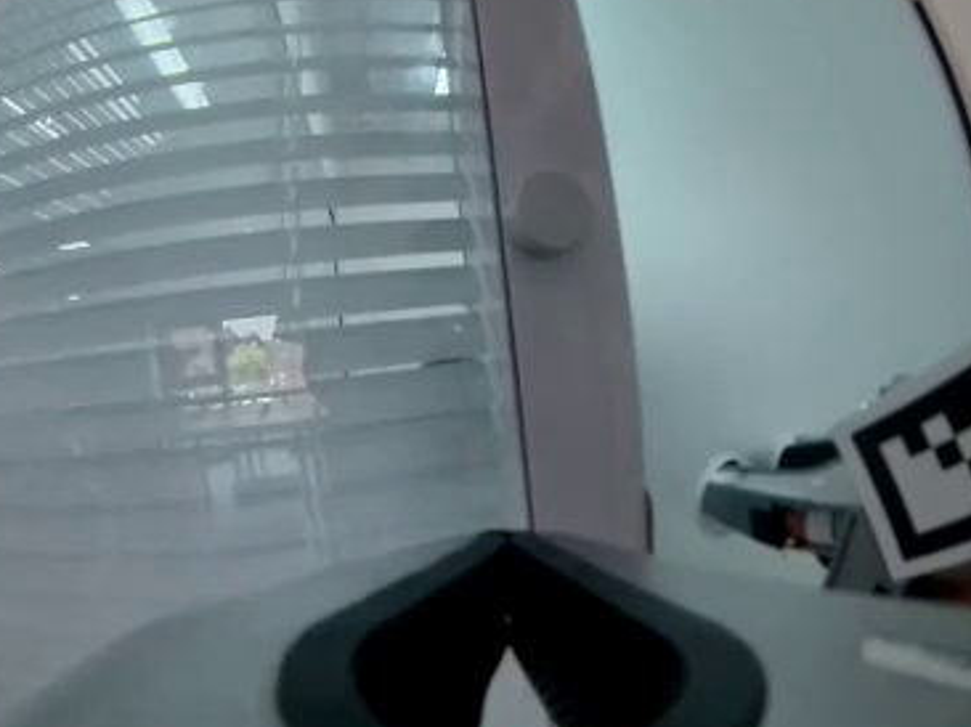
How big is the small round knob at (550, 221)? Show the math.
True size ≈ 3.2 cm
Endpoints: (550, 173), (550, 258)
Size in pixels = 258 − 173 = 85 px
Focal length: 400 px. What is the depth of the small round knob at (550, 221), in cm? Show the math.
Depth = focal length × true size / size in pixels = 400 × 3.2 / 85 = 15.1 cm
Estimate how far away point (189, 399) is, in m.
0.128
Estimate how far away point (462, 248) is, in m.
0.152
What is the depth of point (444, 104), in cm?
15.2
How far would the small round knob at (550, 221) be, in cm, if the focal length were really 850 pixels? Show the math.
Depth = focal length × true size / size in pixels = 850 × 3.2 / 85 = 32.0 cm
